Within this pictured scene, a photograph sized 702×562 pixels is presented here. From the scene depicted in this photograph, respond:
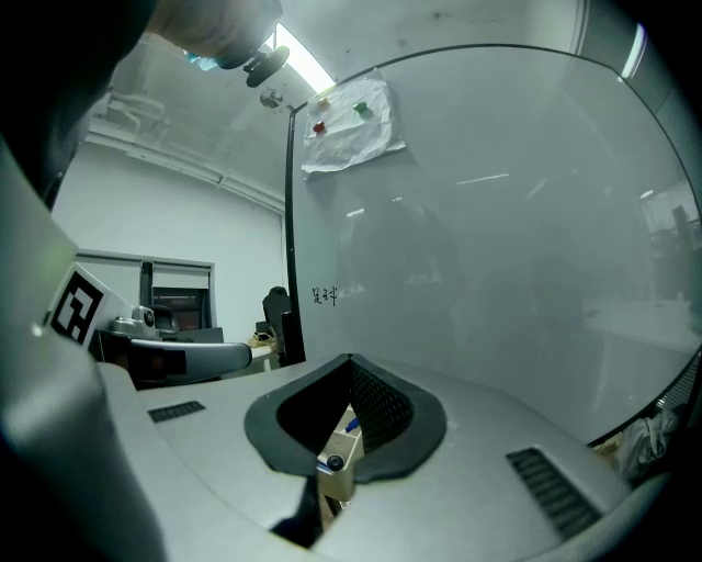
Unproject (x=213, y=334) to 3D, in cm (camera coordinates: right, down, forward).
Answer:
(-154.8, 65.2, 149.6)

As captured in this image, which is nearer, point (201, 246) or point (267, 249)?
point (201, 246)

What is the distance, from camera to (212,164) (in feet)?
4.96

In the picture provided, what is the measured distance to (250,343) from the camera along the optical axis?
1.66m

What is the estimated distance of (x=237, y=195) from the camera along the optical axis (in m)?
2.15

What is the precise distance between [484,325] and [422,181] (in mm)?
203

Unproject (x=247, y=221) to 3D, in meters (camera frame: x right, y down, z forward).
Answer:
(-1.610, -0.861, 2.268)

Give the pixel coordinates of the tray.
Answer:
(338, 448)

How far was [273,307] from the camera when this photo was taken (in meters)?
1.50

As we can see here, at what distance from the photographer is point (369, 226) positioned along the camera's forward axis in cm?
23.4

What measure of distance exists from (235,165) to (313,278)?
3133 millimetres

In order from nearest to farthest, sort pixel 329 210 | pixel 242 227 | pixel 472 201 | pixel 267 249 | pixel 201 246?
pixel 472 201
pixel 329 210
pixel 201 246
pixel 242 227
pixel 267 249

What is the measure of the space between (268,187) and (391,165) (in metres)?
2.83

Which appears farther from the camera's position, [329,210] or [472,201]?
[329,210]

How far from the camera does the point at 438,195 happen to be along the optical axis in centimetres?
19.2

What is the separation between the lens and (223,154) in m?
1.82

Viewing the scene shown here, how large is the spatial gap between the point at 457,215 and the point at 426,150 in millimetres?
113

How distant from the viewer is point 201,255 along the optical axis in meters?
1.66
